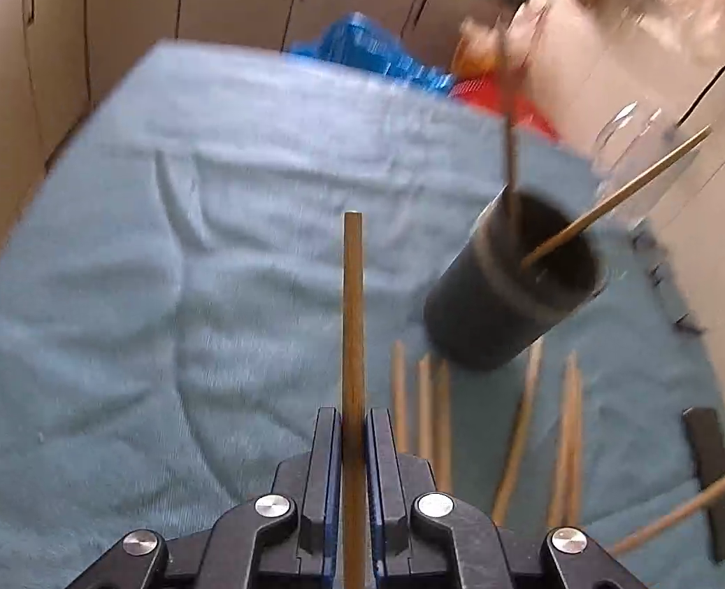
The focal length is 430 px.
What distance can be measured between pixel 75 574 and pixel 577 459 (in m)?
0.312

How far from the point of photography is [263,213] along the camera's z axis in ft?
0.999

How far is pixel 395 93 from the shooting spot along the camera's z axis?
0.483m

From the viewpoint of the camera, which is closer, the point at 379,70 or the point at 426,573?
the point at 426,573

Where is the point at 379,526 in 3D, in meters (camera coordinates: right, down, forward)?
(0.004, 0.045, 0.075)

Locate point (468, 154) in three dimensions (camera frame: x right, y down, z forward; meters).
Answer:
(0.116, -0.155, 0.447)

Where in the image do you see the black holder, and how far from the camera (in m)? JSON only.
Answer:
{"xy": [518, 298], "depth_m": 0.216}

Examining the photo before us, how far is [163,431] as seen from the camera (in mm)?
196

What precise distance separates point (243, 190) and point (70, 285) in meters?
0.146

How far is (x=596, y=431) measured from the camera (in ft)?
0.925

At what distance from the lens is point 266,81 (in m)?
0.419

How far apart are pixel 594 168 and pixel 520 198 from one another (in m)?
0.404

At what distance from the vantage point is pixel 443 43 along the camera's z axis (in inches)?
48.60

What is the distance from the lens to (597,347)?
1.098ft

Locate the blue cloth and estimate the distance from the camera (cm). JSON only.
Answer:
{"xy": [112, 334], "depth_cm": 21.6}

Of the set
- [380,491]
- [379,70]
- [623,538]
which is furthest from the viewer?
[379,70]

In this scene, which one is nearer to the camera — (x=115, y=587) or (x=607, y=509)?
(x=115, y=587)

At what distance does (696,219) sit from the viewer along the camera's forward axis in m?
0.548

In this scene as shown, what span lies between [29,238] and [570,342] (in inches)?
16.53
